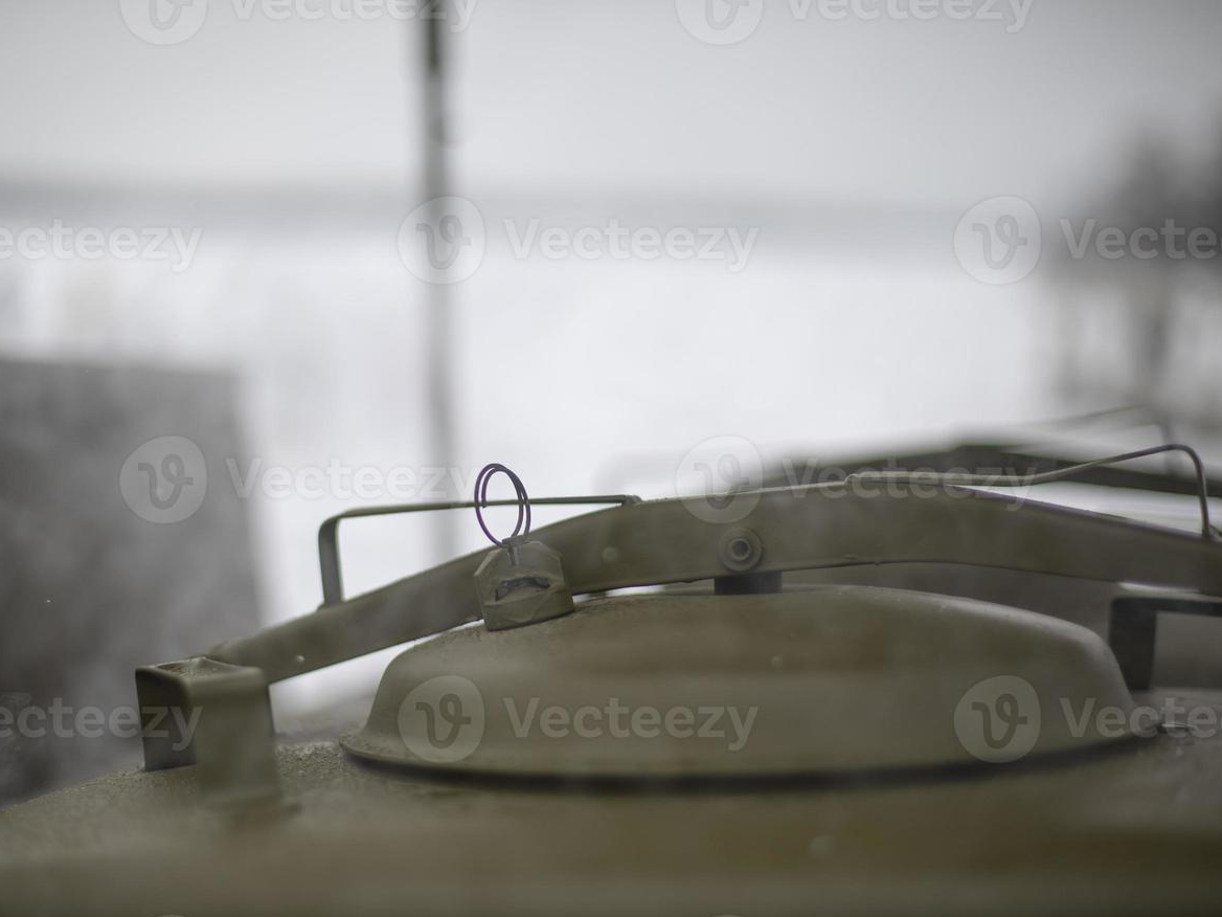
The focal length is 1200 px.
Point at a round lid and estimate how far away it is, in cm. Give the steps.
Location: (749, 687)
Endpoints: (374, 705), (1118, 674)
Apparent size = sqrt((1118 - 374)**2 + (705 - 674)**2) = 745 px
Real size ~ 22.0 cm
Depth = focal length * real size / apparent size = 1200 * 22.0 / 745 = 35.4 cm
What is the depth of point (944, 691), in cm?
34.5
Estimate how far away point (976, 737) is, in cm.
34.6
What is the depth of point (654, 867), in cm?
30.8
